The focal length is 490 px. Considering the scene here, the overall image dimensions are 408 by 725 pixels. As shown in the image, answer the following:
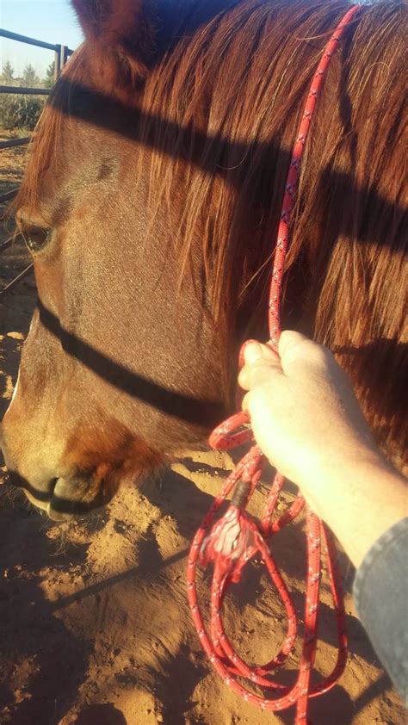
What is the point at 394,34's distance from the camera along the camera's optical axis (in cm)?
116

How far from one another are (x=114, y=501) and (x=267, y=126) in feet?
8.42

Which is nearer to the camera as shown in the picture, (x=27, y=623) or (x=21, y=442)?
(x=21, y=442)

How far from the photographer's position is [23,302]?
19.2 feet

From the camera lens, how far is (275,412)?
79 cm

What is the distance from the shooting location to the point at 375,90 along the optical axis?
3.67 feet

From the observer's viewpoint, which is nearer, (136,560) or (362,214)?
(362,214)

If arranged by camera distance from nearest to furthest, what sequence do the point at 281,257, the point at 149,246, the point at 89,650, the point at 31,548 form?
the point at 281,257 → the point at 149,246 → the point at 89,650 → the point at 31,548

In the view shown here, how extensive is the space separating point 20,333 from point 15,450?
3393 mm

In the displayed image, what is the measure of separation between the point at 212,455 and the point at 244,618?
136 cm

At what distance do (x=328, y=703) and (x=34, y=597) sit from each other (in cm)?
156

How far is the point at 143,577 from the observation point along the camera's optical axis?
2723 mm

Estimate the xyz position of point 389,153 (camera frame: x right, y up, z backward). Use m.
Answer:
(0.43, 0.48, -1.11)

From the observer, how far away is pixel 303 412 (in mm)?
764

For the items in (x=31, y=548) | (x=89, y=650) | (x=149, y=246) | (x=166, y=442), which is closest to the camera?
(x=149, y=246)

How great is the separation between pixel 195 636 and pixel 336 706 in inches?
29.8

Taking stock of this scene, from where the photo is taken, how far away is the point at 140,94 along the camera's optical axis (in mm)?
1313

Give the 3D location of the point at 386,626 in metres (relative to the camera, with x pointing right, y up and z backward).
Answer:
(0.22, -0.32, -0.59)

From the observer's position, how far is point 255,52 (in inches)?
48.5

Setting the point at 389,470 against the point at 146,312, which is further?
the point at 146,312

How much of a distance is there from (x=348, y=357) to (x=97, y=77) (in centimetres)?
102

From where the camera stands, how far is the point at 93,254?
4.61ft

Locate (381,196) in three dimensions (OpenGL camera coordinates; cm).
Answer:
(41, 38, -112)
